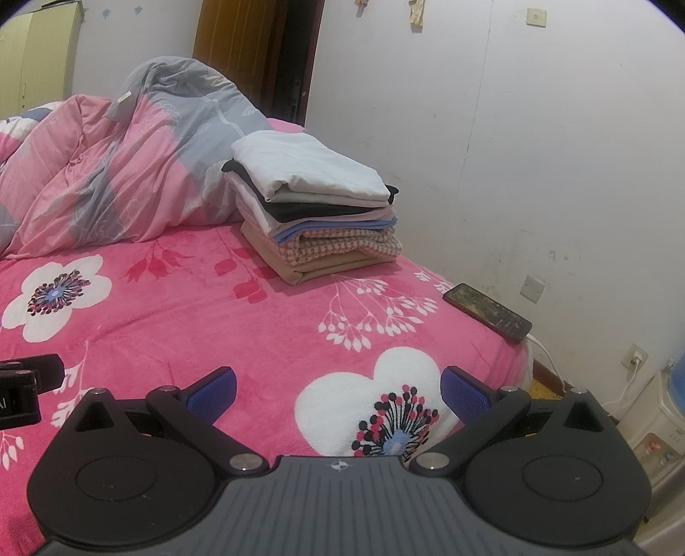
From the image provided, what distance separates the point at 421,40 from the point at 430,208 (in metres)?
0.814

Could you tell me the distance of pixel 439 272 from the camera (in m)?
1.348

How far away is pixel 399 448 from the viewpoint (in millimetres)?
305

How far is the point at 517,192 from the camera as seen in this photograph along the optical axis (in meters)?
1.001

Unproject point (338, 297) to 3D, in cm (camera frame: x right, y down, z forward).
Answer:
(-0.3, 0.6, 47.5)

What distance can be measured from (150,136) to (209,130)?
14.6 cm

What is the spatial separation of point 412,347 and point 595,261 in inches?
35.82

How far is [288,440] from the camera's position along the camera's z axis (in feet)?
0.863

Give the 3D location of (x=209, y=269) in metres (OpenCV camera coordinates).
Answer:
(-0.222, -0.040, 0.512)

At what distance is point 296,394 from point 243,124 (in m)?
0.646

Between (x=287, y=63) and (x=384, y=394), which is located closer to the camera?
(x=384, y=394)

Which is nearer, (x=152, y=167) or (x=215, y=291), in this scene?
(x=215, y=291)

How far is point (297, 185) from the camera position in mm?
413

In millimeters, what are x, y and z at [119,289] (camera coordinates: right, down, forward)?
(-352, -6, 422)

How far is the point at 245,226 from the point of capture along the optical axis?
2.066ft

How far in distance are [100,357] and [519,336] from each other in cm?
58.3

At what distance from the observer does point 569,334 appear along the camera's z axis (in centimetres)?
95.5

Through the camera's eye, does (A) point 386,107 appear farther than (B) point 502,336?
Yes

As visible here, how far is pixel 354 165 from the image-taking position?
507 mm

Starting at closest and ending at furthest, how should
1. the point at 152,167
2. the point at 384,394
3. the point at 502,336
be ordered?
the point at 384,394 → the point at 502,336 → the point at 152,167

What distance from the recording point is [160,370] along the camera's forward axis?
302 millimetres

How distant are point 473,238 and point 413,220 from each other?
0.308 meters

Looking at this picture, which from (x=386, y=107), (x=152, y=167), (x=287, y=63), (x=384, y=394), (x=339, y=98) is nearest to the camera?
(x=384, y=394)
